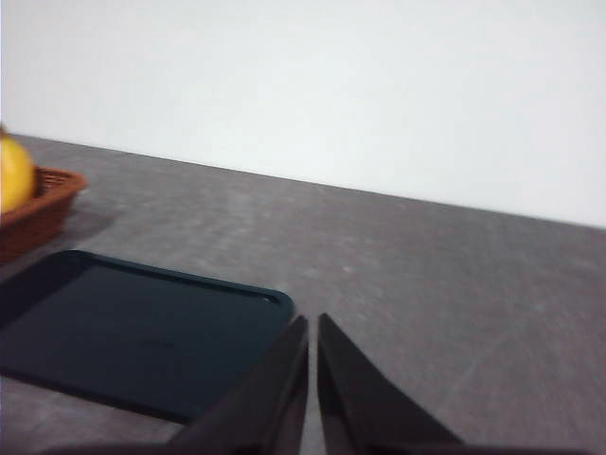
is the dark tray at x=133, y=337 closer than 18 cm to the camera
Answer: No
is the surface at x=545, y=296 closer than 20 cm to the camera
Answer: No
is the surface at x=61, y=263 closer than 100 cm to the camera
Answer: Yes
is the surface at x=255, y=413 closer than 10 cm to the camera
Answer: Yes
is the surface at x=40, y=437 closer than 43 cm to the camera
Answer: Yes
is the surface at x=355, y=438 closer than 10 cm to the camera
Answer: Yes
